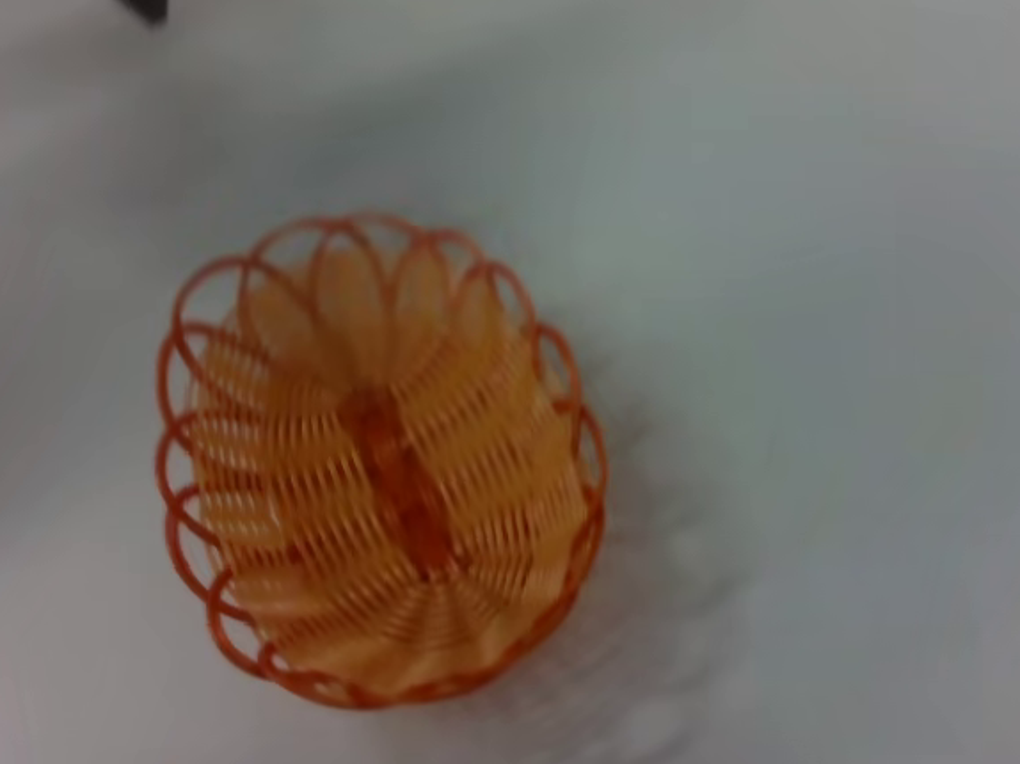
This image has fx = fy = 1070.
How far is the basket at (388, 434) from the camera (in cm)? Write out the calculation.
Physical size ~ 15.2 cm
Edges: (161, 490), (597, 427)
Size in the image = sqrt((597 - 161)**2 + (490 - 427)**2) = 441 px
Depth = focal length * physical size / size in the image = 1070 * 15.2 / 441 = 36.9 cm
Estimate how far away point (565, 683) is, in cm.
31.5
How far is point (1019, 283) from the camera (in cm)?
35.8
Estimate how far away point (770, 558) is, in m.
0.324
